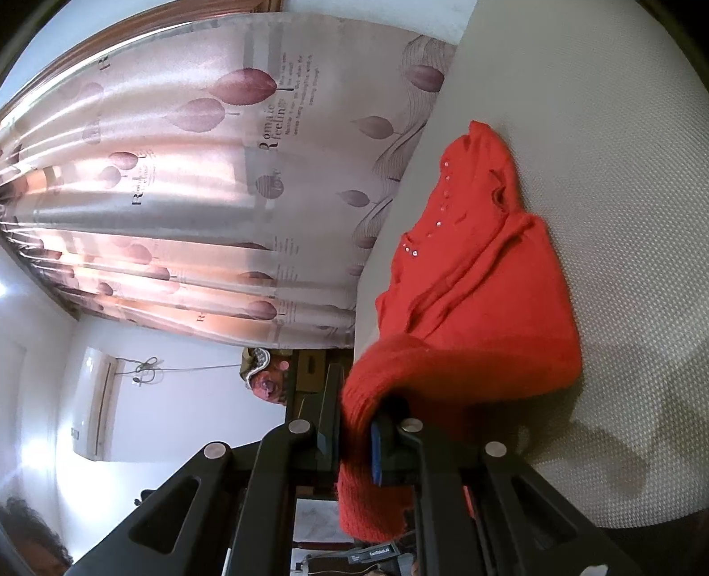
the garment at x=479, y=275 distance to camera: 24.8 cm.
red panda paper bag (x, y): Not in frame.
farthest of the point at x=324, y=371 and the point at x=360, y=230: The point at x=324, y=371.
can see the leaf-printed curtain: Yep.
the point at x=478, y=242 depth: 25.7 cm.
